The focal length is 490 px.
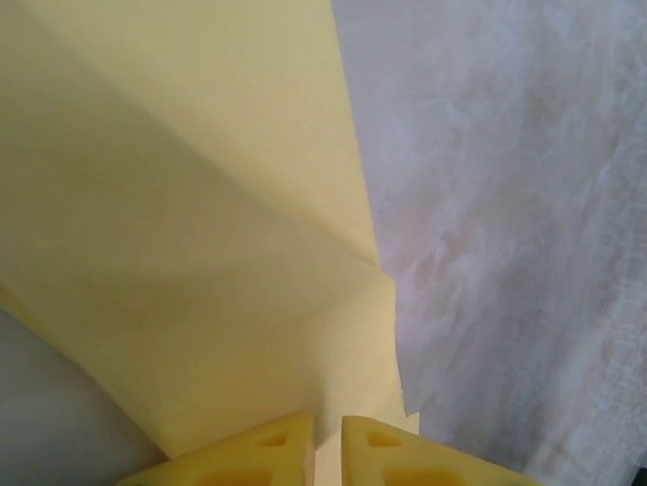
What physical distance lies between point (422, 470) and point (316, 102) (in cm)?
6.2

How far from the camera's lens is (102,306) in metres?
0.064

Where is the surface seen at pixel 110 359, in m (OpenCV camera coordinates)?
(-0.029, 0.016, 0.066)

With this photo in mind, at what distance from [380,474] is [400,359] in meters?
0.051

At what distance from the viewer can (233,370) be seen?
0.267ft

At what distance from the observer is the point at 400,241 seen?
4.31 inches

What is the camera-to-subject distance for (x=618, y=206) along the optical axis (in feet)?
0.751

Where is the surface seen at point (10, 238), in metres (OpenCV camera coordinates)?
(-0.036, -0.001, 0.055)

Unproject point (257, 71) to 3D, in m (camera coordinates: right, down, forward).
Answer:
(-0.010, -0.027, 0.076)

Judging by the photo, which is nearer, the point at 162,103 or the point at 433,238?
the point at 162,103

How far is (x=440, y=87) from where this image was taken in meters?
0.112

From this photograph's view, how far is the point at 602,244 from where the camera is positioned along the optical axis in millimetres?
221

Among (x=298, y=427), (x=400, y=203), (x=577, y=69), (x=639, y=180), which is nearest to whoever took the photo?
(x=298, y=427)

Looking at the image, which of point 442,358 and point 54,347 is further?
point 442,358

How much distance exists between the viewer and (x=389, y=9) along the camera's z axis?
9.6 centimetres

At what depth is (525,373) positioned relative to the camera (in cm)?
17.7

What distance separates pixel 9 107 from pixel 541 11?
5.63 inches

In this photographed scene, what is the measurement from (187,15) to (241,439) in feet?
0.211

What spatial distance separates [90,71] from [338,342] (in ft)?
0.216

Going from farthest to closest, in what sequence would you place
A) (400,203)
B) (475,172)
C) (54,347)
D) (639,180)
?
1. (639,180)
2. (475,172)
3. (400,203)
4. (54,347)

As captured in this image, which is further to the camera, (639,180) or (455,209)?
(639,180)

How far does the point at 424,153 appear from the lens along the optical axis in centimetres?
11.1

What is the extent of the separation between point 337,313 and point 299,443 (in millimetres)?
29
